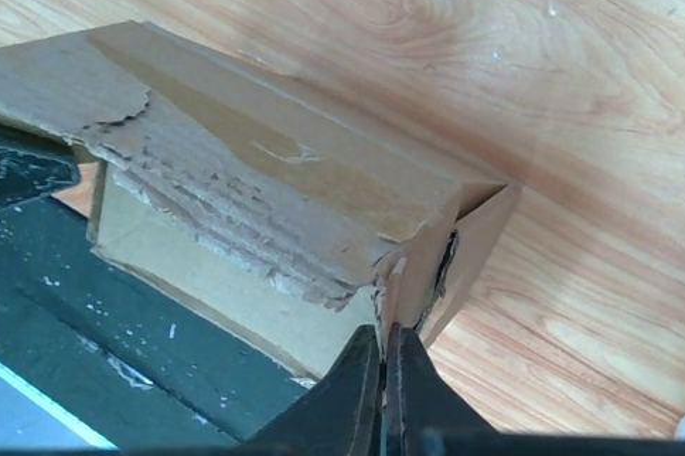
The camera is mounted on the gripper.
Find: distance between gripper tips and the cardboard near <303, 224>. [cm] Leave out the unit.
4.1
